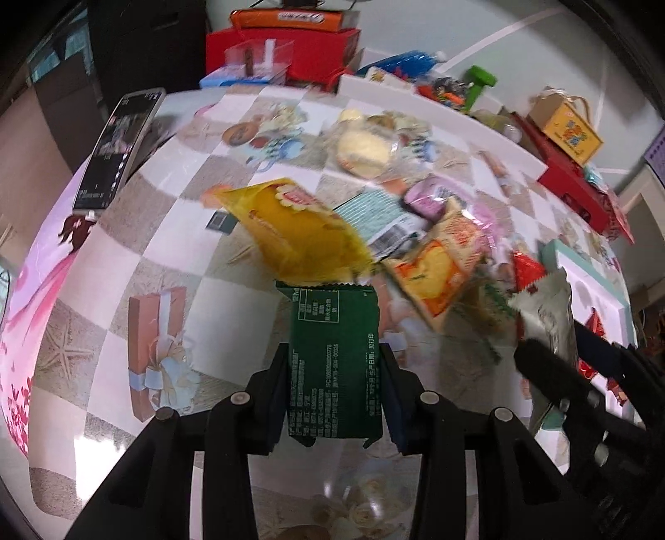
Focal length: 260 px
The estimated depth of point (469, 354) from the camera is 0.179 m.
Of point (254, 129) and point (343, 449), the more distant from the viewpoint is point (254, 129).
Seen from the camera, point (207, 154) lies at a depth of 0.222 m.
